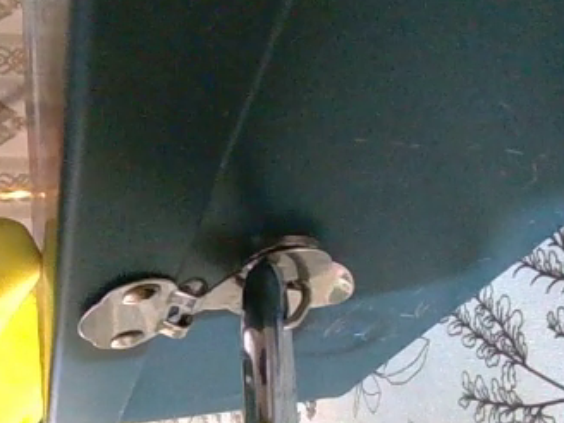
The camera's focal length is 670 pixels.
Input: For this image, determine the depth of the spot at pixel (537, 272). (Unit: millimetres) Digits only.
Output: 109
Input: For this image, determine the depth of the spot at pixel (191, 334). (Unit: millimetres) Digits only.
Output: 112
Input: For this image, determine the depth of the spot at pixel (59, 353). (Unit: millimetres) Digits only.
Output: 104
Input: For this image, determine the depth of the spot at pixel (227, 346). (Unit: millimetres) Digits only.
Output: 122
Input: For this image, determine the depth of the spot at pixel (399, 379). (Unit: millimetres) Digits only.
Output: 148
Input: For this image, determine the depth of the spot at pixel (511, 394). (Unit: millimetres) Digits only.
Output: 115
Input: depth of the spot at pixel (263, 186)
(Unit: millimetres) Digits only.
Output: 76
